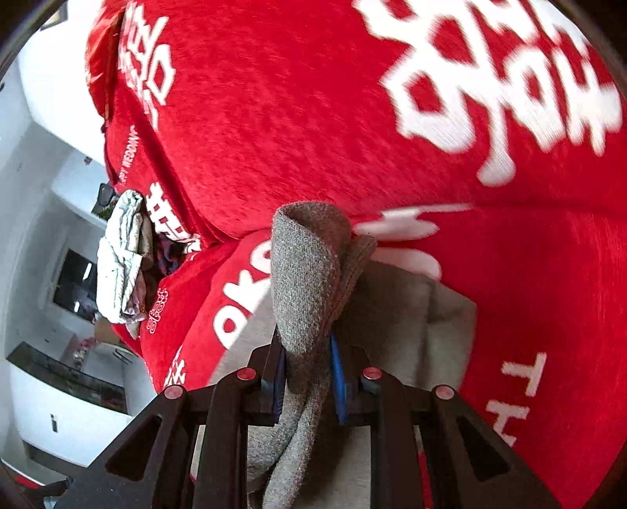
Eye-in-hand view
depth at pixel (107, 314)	76.2 cm
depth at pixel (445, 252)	19.5 cm
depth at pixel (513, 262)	14.3 cm
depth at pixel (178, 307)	60.1 cm
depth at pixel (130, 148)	49.2 cm
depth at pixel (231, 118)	21.4 cm
